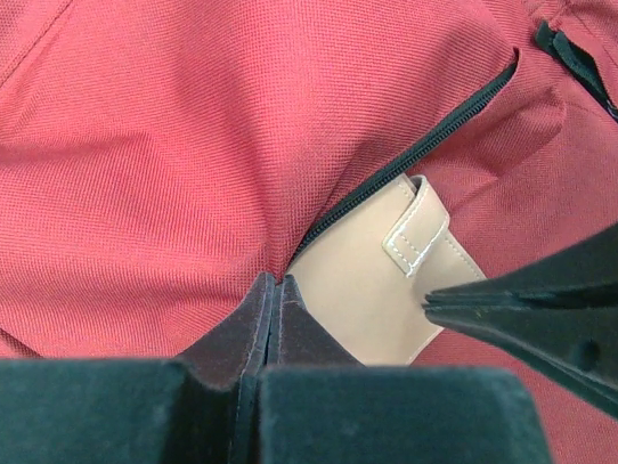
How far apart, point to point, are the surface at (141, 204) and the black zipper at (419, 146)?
10.2 cm

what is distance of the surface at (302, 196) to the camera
14.2 cm

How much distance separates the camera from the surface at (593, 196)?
21.8 cm

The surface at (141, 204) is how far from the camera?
15.4 cm

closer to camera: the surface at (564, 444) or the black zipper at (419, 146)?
The black zipper at (419, 146)

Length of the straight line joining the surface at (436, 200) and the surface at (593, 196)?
9.0 cm

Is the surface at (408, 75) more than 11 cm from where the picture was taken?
Yes

